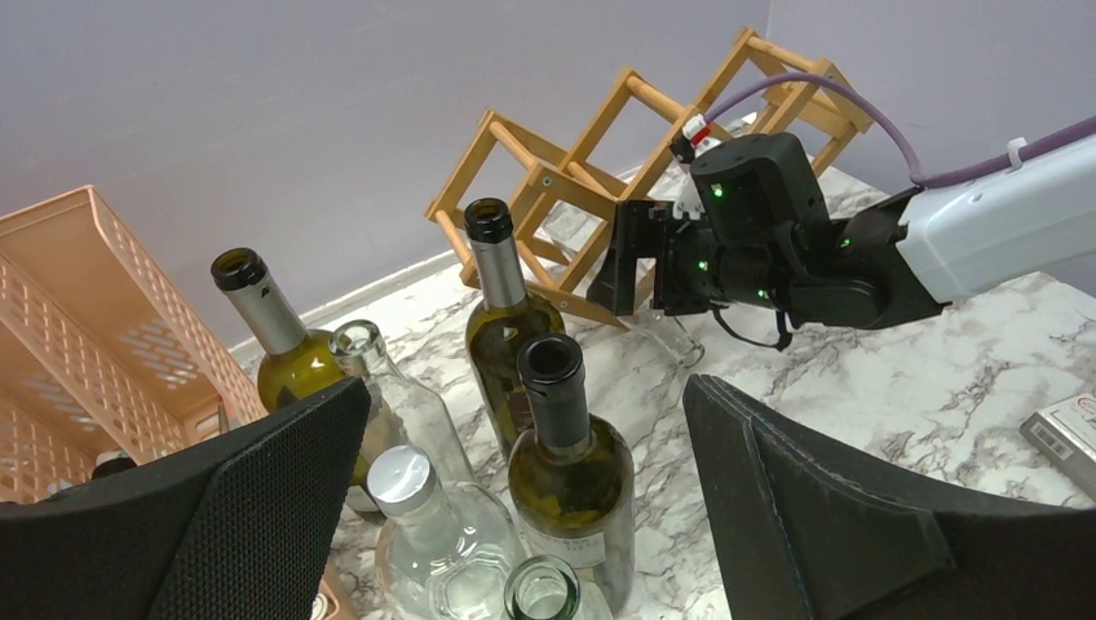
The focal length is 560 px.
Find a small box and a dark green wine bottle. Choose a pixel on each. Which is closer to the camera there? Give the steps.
Small box: pixel (1060, 426), depth: about 46.8 cm
Dark green wine bottle: pixel (573, 477), depth: about 29.5 cm
Comparison: 29.5 < 46.8
Closer to the camera: dark green wine bottle
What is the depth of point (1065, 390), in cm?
52.6
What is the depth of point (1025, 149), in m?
0.28
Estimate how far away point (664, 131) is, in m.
0.87
